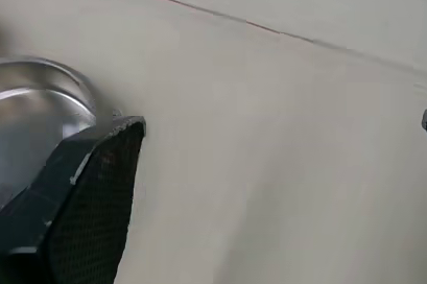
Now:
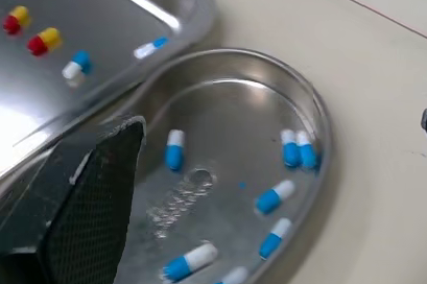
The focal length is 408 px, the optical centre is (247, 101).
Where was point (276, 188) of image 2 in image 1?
hidden
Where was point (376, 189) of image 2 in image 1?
[162, 158]
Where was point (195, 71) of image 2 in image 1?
out of view
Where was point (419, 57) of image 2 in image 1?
[203, 30]
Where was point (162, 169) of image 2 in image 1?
out of view
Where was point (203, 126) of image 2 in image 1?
out of view
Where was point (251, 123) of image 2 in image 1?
[37, 129]
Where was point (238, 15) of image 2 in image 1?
[24, 28]
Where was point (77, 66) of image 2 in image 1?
out of view
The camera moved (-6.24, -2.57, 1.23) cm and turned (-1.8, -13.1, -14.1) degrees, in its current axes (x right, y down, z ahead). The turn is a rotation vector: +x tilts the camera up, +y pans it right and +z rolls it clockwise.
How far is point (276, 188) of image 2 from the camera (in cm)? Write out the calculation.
Same point in image 1: hidden, so can't triangulate
Depth by eye ≈ 19.6 cm
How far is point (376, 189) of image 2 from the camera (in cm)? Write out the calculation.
Same point in image 1: (162, 158)
Lens distortion: small
Without the rotation = (162, 158) rotated by (1.8, 13.1, 14.1) degrees = (246, 133)
Disparity in x = 246 - 376 = -130 px
Pixels from centre = 246 - 247 = -1 px
Depth = (focal length × move right - pixels from centre × move ahead) / disparity = (408 × (-6.24) - (-1) × 1.23) / (-130) = (-2545.92 - (-1.23)) / (-130) = -2544.69 / (-130) = 19.6 cm
